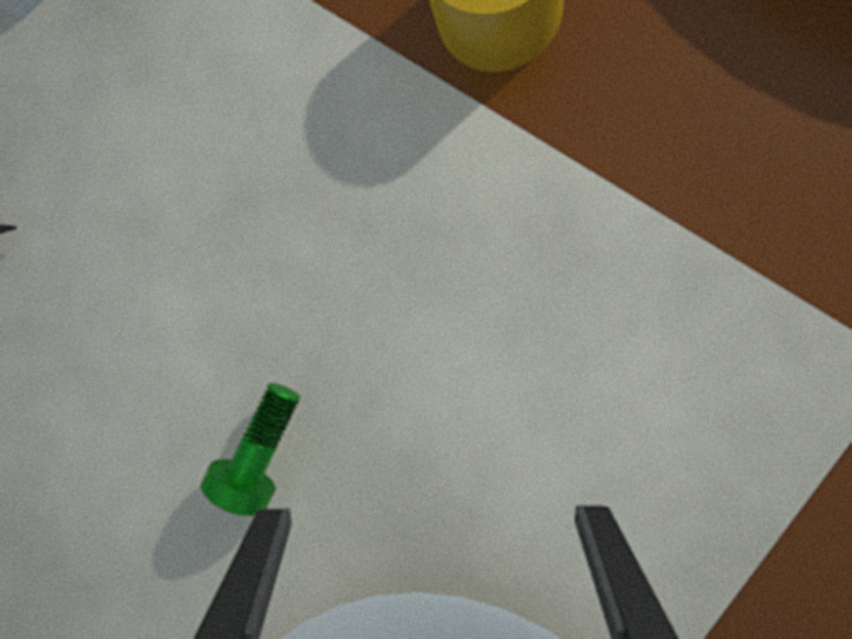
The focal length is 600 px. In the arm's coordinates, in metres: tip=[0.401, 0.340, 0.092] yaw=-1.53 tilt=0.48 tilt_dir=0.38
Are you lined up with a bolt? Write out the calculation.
Bolt: pixel (252, 456)
Going straight down, the gripper lands at: (461, 463)
Error right in the picture ≈ -0.064 m
Error up in the picture ≈ 0.004 m
Picture right, in the arm's axes = (cos(yaw), sin(yaw)) = (cos(-1.53), sin(-1.53)) = (0.041, -0.999)
Picture up, in the arm's axes = (-sin(yaw), cos(yaw)) = (0.999, 0.041)
Move = error right × picture right + error up × picture up = -0.064 × (0.041, -0.999) + 0.004 × (0.999, 0.041) = (0.001, 0.064) m
New position = tip + move = (0.401, 0.340) + (0.001, 0.064) = (0.402, 0.404) m
Length of the move = √(0.001² + 0.064²) = 0.064 m
Lined up (within 0.02 m)? 0.064 ≥ 0.02, so no
